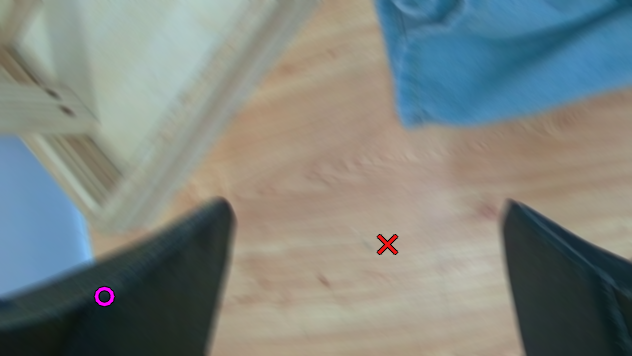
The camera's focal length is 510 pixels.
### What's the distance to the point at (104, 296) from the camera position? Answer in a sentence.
It's about 8.4 cm away.

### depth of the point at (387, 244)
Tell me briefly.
36.6 cm.

